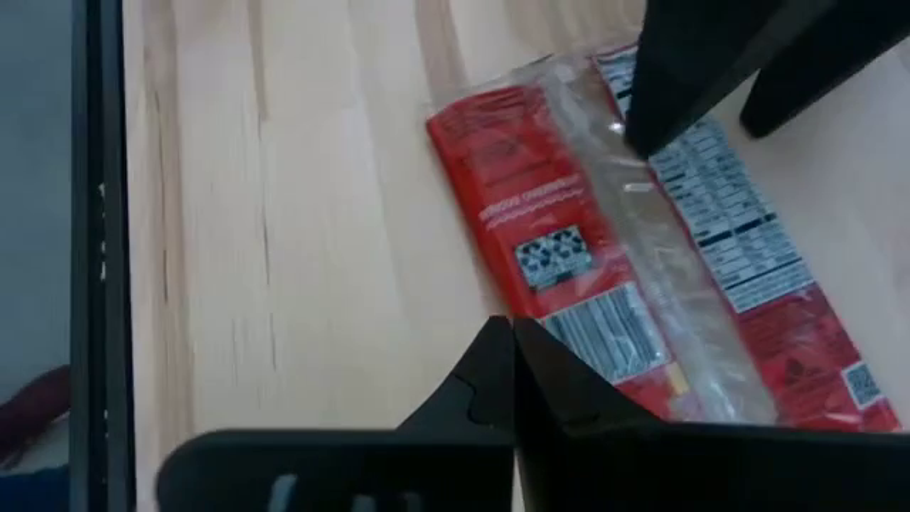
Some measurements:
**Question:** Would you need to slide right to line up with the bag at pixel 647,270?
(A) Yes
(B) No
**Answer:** A

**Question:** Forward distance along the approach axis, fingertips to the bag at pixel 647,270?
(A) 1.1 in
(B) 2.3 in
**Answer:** B

